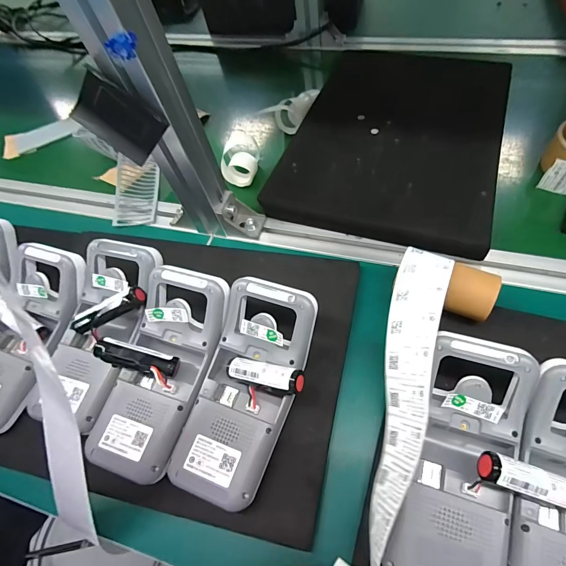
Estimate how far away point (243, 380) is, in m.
0.25
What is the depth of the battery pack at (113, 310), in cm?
29.5
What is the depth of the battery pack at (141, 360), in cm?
27.9
